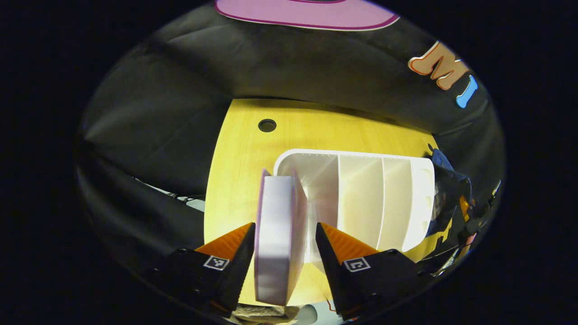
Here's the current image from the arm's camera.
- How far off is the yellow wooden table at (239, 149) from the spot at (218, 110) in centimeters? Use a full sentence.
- The yellow wooden table at (239, 149) lies at a distance from the spot at (218, 110) of about 18.7 centimeters.
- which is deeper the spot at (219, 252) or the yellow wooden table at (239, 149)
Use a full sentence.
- Depth comparison of the spot at (219, 252) and the yellow wooden table at (239, 149): the farther is the yellow wooden table at (239, 149).
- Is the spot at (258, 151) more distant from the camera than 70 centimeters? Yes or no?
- no
